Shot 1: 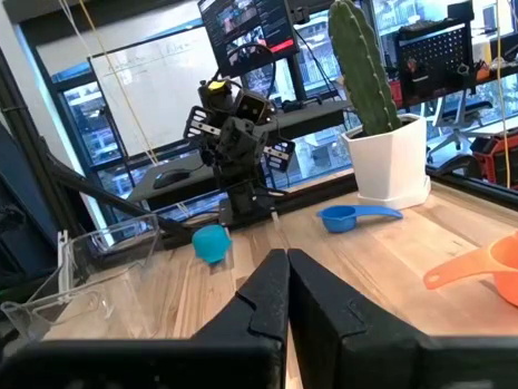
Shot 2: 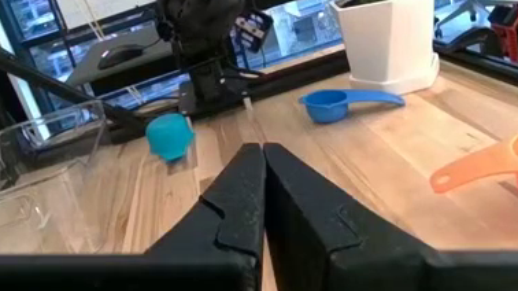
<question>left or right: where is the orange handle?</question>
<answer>Right.</answer>
